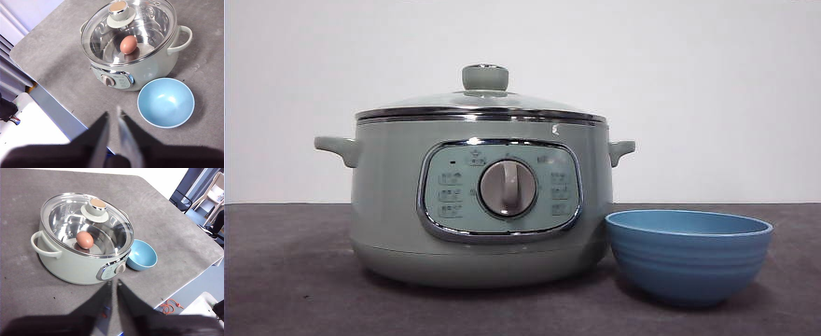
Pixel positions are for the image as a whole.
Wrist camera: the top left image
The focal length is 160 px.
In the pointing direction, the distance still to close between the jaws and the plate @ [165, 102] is 0.235m.
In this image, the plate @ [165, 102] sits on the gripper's right.
